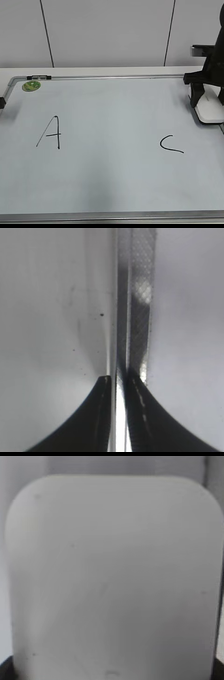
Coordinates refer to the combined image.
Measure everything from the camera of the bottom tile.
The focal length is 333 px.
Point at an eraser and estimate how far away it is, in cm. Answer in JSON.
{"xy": [112, 592], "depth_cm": 9.8}
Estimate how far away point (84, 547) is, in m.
0.095
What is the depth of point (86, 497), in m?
0.091
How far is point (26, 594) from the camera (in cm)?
9.9
